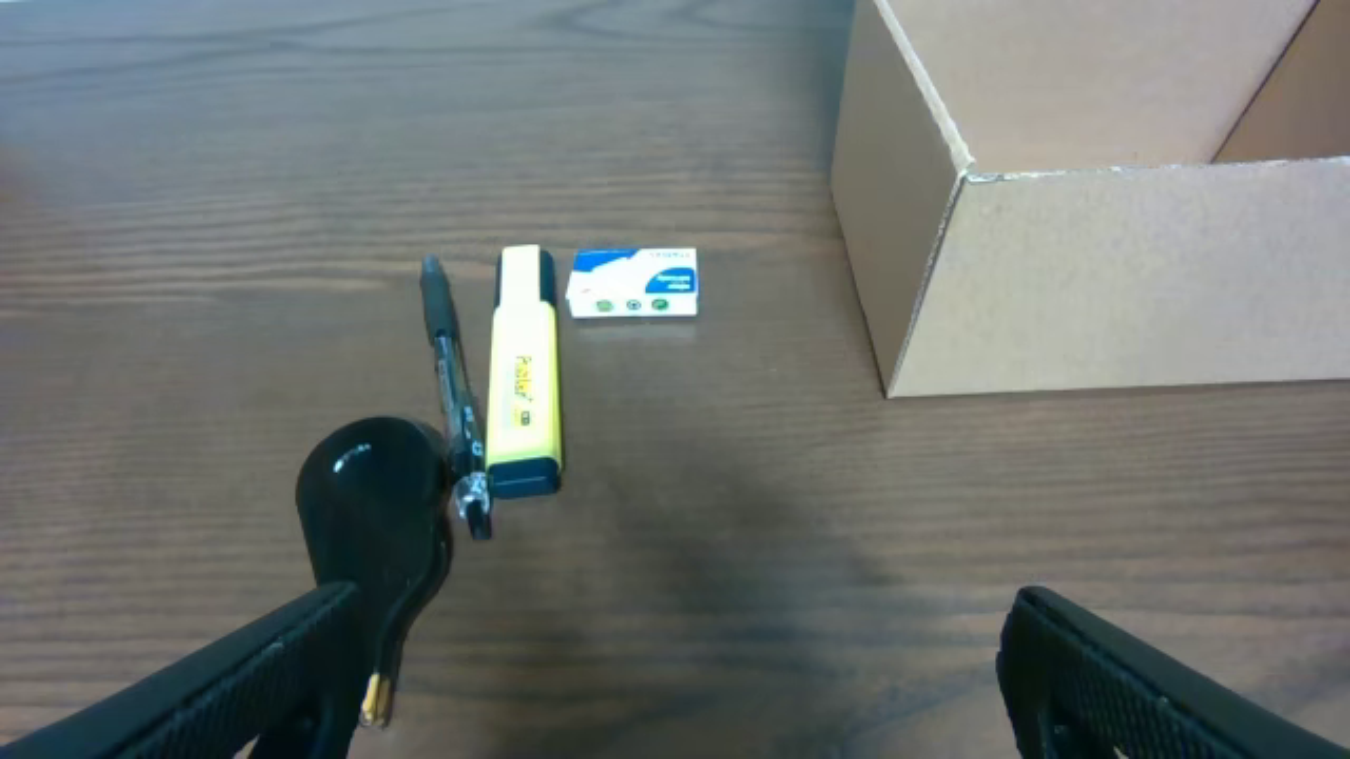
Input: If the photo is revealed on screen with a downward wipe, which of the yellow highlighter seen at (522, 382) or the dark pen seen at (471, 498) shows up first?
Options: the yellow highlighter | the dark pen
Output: the yellow highlighter
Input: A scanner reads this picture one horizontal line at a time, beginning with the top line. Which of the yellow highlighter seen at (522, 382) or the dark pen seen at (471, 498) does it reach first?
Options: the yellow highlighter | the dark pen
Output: the yellow highlighter
